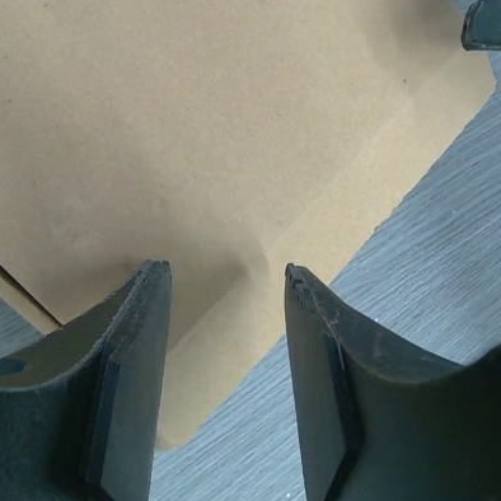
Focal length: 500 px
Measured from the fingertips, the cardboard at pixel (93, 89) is 2.7 inches away.
